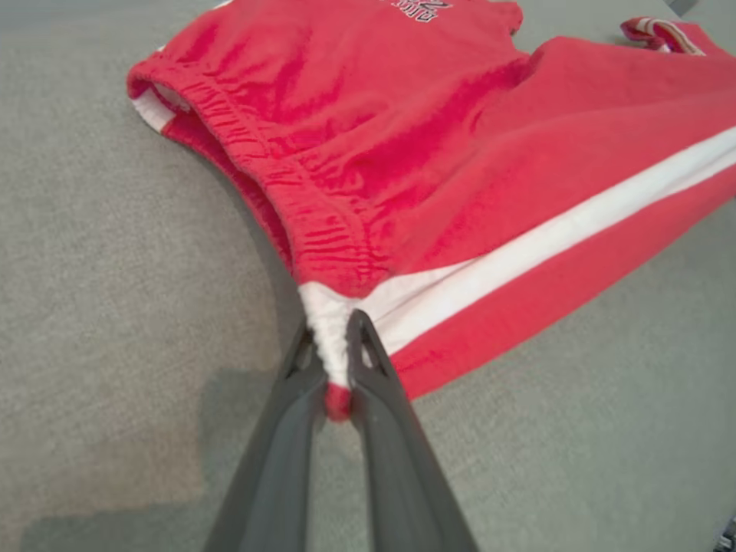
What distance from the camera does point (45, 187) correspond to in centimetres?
16.0

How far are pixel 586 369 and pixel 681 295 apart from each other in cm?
12.0

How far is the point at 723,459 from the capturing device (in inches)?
9.94

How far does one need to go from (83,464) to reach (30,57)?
20.9cm

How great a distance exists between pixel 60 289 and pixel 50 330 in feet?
0.057

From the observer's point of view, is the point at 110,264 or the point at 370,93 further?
the point at 370,93

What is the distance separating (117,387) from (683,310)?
1.143ft

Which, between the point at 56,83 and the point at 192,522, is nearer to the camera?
the point at 192,522

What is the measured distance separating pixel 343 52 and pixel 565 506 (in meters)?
0.278

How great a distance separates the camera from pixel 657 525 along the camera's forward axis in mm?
214

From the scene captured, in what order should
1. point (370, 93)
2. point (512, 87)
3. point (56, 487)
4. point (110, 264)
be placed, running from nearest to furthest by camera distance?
point (56, 487) < point (110, 264) < point (370, 93) < point (512, 87)

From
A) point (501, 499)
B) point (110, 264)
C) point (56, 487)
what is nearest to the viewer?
point (56, 487)

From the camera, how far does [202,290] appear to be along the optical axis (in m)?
0.163

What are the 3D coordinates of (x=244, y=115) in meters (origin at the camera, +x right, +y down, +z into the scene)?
(-0.057, -0.074, 0.172)

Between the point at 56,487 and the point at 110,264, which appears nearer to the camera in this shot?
the point at 56,487

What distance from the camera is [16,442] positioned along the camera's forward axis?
0.400 feet

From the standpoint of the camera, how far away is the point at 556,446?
0.644ft

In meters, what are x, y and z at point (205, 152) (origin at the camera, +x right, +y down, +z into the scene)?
(-0.080, -0.061, 0.182)

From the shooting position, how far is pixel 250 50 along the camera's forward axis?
0.187m

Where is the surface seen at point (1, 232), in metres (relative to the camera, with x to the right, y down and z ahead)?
(-0.156, -0.019, 0.147)

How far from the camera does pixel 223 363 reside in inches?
6.10

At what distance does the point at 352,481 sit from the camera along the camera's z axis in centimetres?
15.5

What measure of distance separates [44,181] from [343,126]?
5.65 inches
